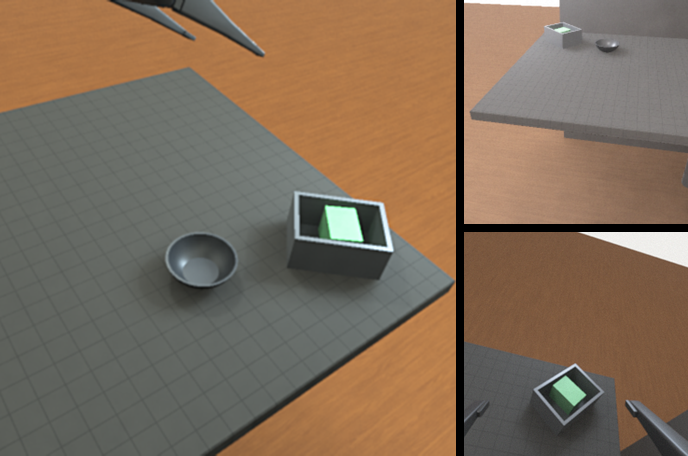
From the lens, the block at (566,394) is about 45 centimetres away.
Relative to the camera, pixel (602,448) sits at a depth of 44 centimetres.
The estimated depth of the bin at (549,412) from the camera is 41 centimetres.
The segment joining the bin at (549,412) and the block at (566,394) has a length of 6 centimetres.
